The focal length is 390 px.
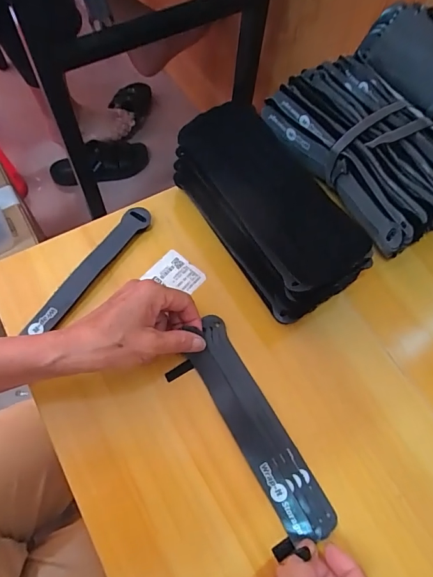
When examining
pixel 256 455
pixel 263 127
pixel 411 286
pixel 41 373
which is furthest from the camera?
pixel 411 286

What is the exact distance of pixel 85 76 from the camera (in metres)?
1.129

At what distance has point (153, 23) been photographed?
0.569 meters

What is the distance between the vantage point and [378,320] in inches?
16.02

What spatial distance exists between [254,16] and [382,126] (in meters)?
0.419

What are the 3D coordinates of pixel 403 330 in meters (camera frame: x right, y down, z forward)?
(0.194, 0.043, 0.408)

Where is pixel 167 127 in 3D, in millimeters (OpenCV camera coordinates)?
(-145, -472, 1156)

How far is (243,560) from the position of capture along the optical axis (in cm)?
30.0

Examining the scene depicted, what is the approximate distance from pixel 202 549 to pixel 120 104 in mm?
1172

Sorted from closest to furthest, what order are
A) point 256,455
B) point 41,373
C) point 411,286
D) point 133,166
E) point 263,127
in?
point 41,373 < point 256,455 < point 263,127 < point 411,286 < point 133,166

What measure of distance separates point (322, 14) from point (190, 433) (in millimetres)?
702

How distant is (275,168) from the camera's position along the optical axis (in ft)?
1.210

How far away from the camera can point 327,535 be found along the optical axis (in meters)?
0.309

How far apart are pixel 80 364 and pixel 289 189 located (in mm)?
234

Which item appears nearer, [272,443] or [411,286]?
[272,443]

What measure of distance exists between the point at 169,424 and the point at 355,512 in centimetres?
16.6

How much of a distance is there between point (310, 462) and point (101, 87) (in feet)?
3.942

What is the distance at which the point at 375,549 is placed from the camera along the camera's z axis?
309 mm

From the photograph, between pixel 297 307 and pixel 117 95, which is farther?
pixel 117 95

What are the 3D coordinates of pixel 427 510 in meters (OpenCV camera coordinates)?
(0.173, 0.182, 0.324)

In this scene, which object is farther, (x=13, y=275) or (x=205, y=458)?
(x=13, y=275)

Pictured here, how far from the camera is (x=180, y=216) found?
1.461 feet

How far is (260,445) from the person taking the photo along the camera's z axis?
332 mm
